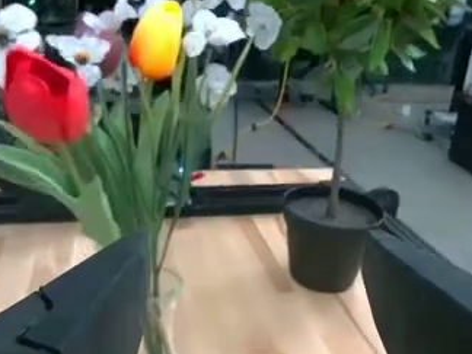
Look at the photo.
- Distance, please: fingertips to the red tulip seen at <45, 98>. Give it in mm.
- 155 millimeters.
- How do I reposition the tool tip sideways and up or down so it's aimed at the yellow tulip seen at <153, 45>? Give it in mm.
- Left by 51 millimeters; up by 29 millimeters.
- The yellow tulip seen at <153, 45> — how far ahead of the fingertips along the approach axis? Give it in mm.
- 184 millimeters.
